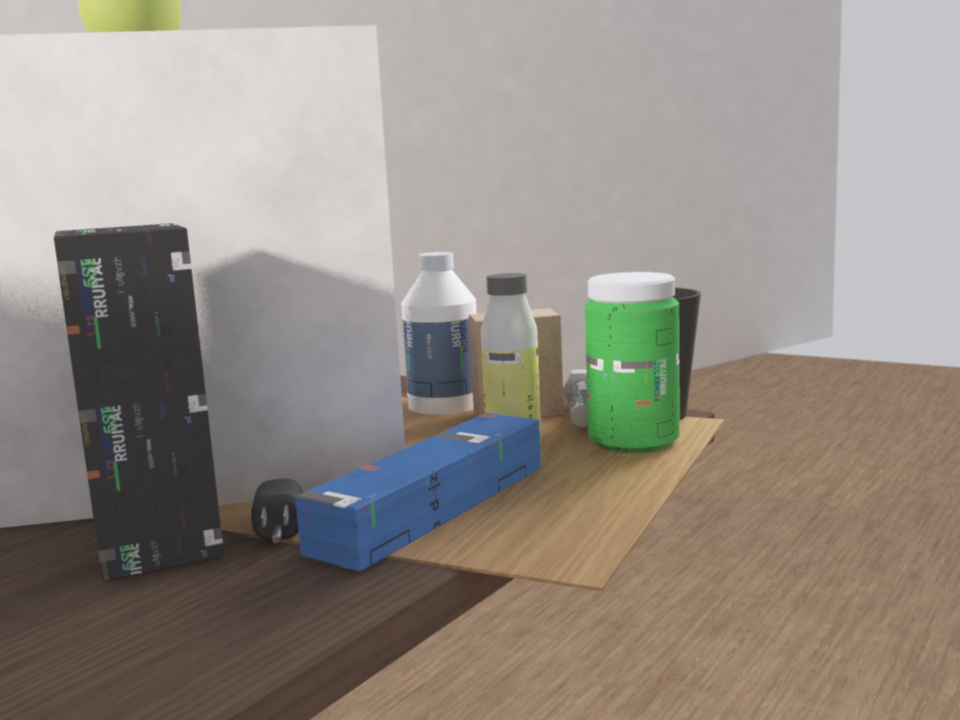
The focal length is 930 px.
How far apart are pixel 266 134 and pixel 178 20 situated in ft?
0.48

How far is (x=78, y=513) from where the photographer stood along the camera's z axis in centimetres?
60.6

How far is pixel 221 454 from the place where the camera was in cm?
61.5

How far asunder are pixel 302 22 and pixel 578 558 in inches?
127.13

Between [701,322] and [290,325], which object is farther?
[701,322]

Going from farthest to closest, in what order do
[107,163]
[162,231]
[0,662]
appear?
[107,163] → [162,231] → [0,662]

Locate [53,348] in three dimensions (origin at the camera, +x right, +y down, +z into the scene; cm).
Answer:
(-26.8, -0.7, 58.4)

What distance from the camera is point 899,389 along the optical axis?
168.18 inches

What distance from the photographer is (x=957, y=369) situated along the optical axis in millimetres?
4592

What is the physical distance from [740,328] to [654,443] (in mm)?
4548

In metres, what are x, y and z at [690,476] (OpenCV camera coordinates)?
(0.737, 0.407, 3.254)

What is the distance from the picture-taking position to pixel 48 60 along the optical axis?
1.811ft

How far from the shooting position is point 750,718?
184.6cm

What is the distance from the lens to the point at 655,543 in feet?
8.87

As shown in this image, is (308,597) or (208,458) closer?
(308,597)

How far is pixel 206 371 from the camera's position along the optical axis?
603mm

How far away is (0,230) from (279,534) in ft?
0.83
